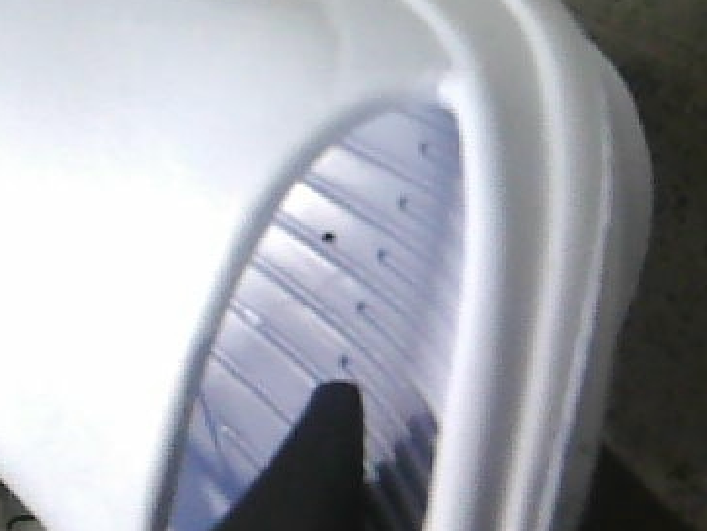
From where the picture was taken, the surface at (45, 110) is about 14.4 centimeters away.
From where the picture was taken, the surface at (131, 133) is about 13.1 centimeters away.
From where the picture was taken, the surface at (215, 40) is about 12.6 centimeters away.
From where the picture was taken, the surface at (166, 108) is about 12.8 centimeters away.
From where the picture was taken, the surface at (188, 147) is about 12.4 centimeters away.
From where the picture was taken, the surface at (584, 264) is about 8.0 centimeters away.
